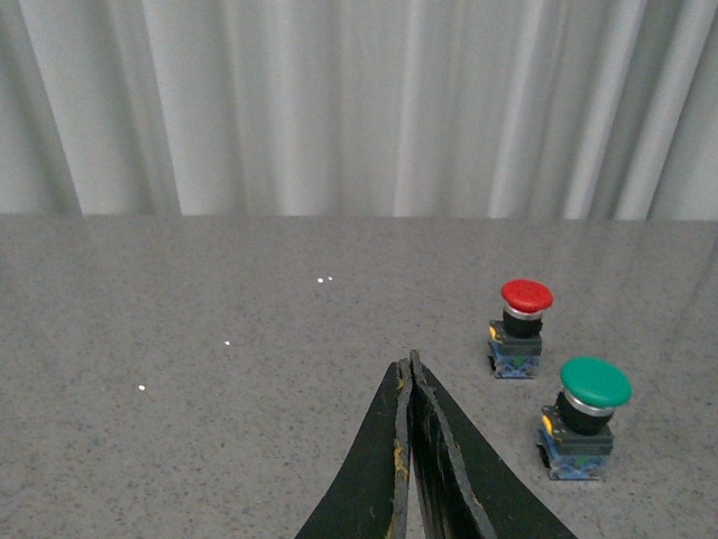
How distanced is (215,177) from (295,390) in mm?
411

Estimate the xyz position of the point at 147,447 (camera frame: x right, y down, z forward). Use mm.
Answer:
(-145, 118, 305)

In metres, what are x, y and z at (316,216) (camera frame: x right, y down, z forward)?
(-0.063, -0.090, 0.675)

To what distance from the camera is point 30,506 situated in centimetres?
26.8

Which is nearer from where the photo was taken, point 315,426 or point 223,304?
point 315,426

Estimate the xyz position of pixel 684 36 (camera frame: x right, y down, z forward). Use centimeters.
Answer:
(39.9, -29.3, 54.3)

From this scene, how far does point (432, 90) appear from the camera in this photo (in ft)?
1.931

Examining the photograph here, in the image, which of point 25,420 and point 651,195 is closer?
point 25,420

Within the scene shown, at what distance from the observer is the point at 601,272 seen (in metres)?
0.525

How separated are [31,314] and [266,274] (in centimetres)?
23.6

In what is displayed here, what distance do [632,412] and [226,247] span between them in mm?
474

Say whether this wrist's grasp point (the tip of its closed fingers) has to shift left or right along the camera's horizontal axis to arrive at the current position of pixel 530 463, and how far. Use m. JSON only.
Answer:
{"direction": "right", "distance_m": 0.105}

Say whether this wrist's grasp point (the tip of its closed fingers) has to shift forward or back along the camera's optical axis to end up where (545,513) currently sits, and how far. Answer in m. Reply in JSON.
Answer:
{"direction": "back", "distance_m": 0.041}

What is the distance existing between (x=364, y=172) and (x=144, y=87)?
32.1cm

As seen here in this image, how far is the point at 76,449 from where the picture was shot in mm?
303

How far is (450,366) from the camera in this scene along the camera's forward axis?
38.0cm

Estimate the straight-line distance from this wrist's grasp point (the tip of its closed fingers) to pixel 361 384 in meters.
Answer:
0.267

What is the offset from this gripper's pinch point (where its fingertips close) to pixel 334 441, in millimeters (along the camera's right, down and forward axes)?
(-25, 93, 208)

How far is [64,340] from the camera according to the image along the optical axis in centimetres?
40.8

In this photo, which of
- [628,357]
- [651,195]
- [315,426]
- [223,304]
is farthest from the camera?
[651,195]

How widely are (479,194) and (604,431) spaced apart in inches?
17.75

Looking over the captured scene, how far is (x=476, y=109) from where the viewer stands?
2.001ft

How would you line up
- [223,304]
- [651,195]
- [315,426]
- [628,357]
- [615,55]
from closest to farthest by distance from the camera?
[315,426] < [628,357] < [223,304] < [615,55] < [651,195]

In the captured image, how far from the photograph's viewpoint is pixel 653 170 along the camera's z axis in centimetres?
62.1

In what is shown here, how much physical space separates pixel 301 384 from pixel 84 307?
260 millimetres

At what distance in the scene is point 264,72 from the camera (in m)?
0.587

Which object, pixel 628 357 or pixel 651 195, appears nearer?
pixel 628 357
